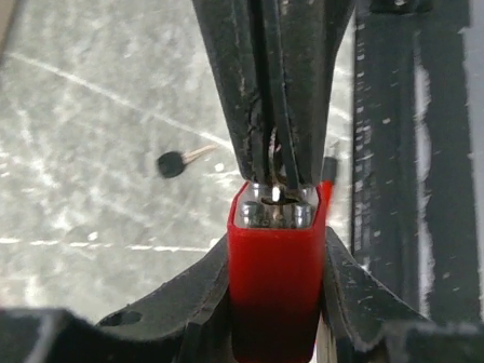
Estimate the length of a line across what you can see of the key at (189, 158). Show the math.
Real size ~ 5.4 cm
Opposite edges: (158, 168), (208, 152)
Size in pixels = sqrt((208 - 158)**2 + (168 - 152)**2) = 52 px
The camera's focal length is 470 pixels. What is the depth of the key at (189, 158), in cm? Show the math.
Depth = focal length * real size / size in pixels = 470 * 5.4 / 52 = 48.8 cm
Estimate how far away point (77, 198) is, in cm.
47.6
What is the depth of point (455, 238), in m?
0.45
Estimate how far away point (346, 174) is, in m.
0.47
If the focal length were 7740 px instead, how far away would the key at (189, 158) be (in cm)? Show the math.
Depth = focal length * real size / size in pixels = 7740 * 5.4 / 52 = 803.8 cm
